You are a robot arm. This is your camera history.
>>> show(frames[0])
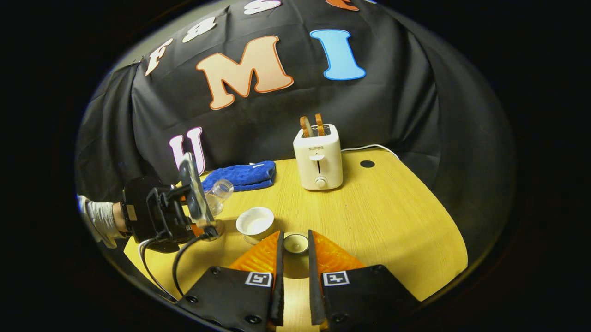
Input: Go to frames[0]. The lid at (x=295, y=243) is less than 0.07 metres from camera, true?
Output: No.
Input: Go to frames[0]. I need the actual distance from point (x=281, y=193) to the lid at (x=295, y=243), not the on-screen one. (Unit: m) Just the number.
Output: 0.346
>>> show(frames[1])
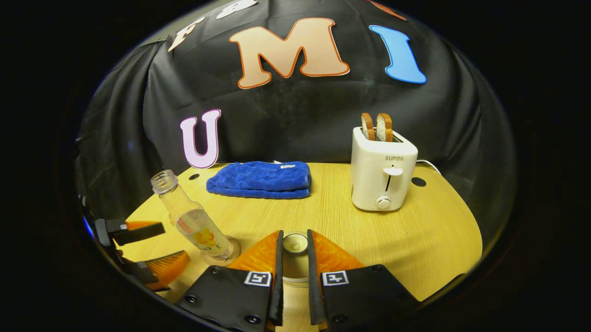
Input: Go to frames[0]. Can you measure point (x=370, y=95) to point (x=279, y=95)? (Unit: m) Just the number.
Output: 0.377
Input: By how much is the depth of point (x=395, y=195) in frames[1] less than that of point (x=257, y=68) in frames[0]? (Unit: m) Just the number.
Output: 0.200
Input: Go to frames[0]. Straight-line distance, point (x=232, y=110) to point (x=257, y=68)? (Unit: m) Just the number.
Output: 0.255
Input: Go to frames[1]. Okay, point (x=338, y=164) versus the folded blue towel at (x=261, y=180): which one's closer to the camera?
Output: folded blue towel at (x=261, y=180)
